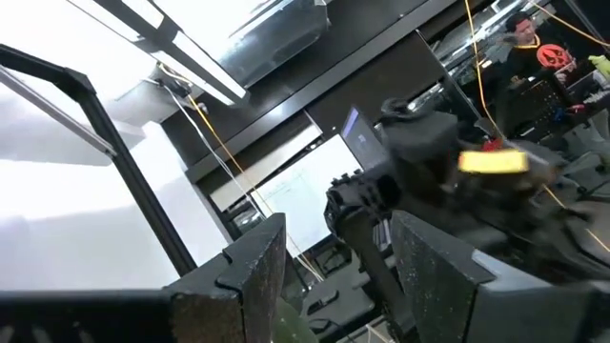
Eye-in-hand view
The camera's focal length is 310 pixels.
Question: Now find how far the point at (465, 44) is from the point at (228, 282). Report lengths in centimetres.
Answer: About 381.0 cm.

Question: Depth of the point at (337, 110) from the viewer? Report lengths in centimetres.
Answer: About 354.3 cm.

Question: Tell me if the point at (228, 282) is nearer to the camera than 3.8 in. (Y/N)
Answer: Y.

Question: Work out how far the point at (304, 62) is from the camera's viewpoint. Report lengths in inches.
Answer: About 140.4 in.

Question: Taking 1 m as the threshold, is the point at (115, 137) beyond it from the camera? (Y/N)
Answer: N.

